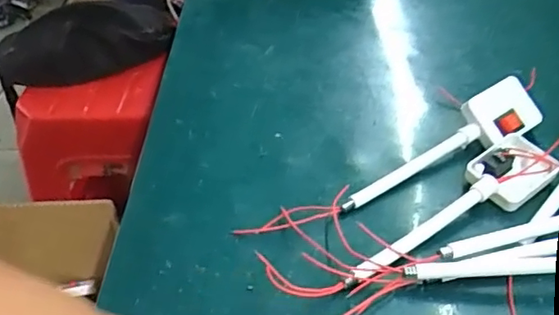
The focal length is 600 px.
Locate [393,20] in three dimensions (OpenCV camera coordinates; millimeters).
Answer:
(102, -123, 536)

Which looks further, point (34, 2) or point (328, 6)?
point (34, 2)

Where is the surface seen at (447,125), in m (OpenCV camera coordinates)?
(0.119, -0.022, 0.425)

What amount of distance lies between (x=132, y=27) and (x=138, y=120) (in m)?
0.161

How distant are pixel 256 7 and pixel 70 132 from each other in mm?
412

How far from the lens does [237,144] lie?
1.347 feet

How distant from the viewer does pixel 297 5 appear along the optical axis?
562 mm

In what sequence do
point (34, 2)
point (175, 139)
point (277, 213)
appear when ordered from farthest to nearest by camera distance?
point (34, 2) > point (175, 139) > point (277, 213)

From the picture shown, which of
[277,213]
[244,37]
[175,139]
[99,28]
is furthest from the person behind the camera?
[99,28]

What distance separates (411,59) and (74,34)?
22.91 inches

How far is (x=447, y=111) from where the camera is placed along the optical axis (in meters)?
0.437

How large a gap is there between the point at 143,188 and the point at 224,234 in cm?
7.0

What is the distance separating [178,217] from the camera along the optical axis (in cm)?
35.5

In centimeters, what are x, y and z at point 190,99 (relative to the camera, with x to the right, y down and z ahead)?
(-6.8, -4.4, 45.5)

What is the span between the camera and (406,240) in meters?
0.327

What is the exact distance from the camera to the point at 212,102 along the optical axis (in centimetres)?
44.9

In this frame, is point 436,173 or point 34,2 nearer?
point 436,173

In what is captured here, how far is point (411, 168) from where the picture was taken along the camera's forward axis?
1.230 feet

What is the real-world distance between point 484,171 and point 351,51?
17.8 cm

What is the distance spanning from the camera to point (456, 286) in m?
0.318

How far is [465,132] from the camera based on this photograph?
0.390 metres

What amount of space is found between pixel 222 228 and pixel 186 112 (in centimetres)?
12.3

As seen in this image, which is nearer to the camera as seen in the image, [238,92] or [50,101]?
[238,92]
